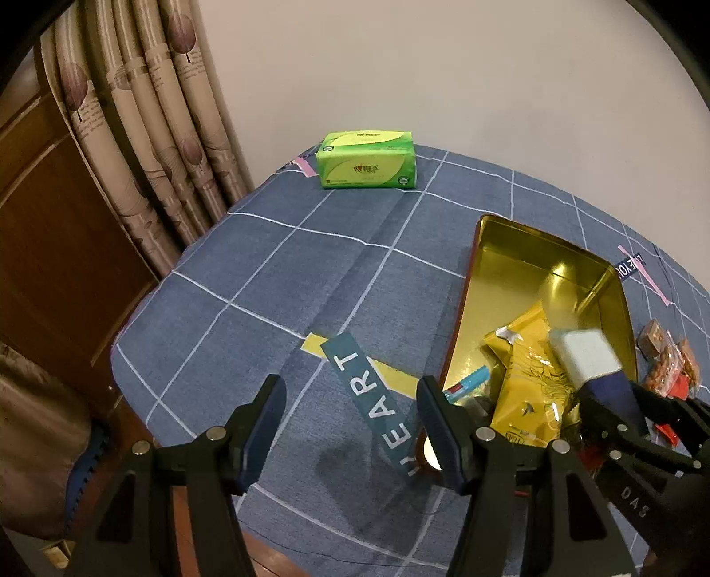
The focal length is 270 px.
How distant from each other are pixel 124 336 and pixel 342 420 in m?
0.285

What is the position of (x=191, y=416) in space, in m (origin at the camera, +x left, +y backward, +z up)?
(0.139, -0.195, -0.095)

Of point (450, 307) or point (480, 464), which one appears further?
point (450, 307)

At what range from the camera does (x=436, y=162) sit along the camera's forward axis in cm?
39.7

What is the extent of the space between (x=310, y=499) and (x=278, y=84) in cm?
72.6

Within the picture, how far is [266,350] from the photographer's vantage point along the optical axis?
22.7cm

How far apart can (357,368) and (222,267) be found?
202 millimetres

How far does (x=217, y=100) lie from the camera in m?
0.548

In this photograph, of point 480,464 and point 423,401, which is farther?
point 423,401

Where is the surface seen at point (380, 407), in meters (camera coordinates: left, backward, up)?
(-0.023, -0.191, -0.074)

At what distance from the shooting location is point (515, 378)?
0.159 meters

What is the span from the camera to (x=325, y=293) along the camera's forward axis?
0.256 meters

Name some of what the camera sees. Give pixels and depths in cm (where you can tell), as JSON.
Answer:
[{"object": "wooden door", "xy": [45, 248]}, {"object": "tin", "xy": [532, 262], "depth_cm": 24.9}, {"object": "green tissue pack", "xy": [368, 160], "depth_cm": 32.2}, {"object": "packet", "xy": [530, 385], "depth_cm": 15.3}, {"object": "blue checked tablecloth", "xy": [266, 289], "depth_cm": 26.8}]

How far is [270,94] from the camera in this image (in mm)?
488

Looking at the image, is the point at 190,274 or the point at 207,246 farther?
the point at 207,246

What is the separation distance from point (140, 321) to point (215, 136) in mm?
608

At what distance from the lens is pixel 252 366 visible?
0.720 feet

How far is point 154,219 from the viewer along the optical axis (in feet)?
1.835
